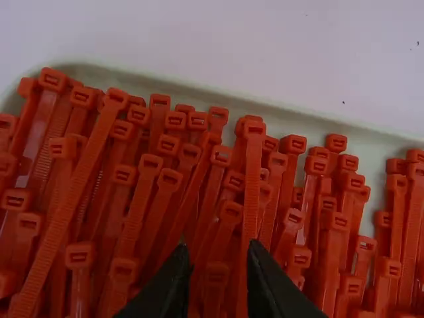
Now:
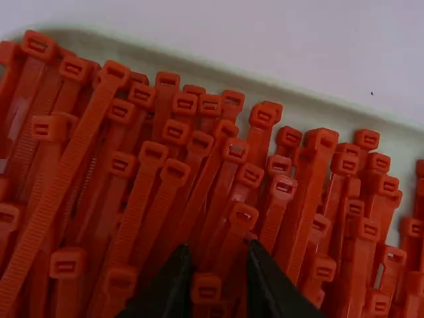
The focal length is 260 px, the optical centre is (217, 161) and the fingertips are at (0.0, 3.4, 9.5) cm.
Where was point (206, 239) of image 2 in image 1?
[200, 236]
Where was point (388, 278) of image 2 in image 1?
[362, 264]
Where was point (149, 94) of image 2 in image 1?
[144, 114]
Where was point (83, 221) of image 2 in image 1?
[94, 224]
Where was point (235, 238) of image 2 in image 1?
[225, 232]
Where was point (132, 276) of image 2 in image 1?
[133, 264]
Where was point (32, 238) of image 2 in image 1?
[51, 242]
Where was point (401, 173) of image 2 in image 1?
[372, 171]
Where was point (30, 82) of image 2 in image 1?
[45, 110]
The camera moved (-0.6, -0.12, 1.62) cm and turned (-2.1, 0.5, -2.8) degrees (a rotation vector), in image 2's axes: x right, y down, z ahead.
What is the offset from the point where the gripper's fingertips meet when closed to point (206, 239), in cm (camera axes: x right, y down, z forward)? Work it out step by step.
Same point in image 1: (200, 236)
Lens distortion: small
With the camera's turn undone = (200, 236) rotated by (2.1, -0.5, 2.8) degrees = (195, 225)
Disparity in y = 225 - 239 = -14 px
Pixels from centre = 225 - 161 = 64 px
Depth = (focal length · move down - pixels from centre · move ahead) / disparity = (260 · (-0.12) - 64 · 1.62) / (-14) = (-31.2 - 103.68) / (-14) = -134.88 / (-14) = 9.6 cm
Right of the camera = (x - centre x) · depth / focal length = (206 - 217) · 9.6 / 260 = -0.4 cm
Down from the camera = (y - centre y) · depth / focal length = (239 - 161) · 9.6 / 260 = 2.9 cm
From the fingertips = (right, down, depth) - fingertips = (-0.4, 2.9, 9.6) - (0.0, 3.4, 9.5) = (-0.4, -0.5, 0.1) cm
Between the fingers? yes
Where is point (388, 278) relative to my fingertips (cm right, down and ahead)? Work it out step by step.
Same point in image 1: (362, 264)
Lens distortion: small
With the camera's turn undone = (362, 264) rotated by (2.1, -0.5, 2.8) degrees = (352, 259)
Disparity in x = 352 - 388 = -36 px
Pixels from centre = 352 - 217 = 135 px
Depth = (focal length · move right - pixels from centre · move ahead) / disparity = (260 · (-0.6) - 135 · 1.62) / (-36) = (-156 - 218.7) / (-36) = -374.7 / (-36) = 10.4 cm
Right of the camera = (x - centre x) · depth / focal length = (388 - 217) · 10.4 / 260 = 6.8 cm
Down from the camera = (y - centre y) · depth / focal length = (278 - 161) · 10.4 / 260 = 4.7 cm
From the fingertips = (right, down, depth) - fingertips = (6.8, 4.7, 10.4) - (0.0, 3.4, 9.5) = (6.8, 1.3, 0.9) cm
Between the fingers? no
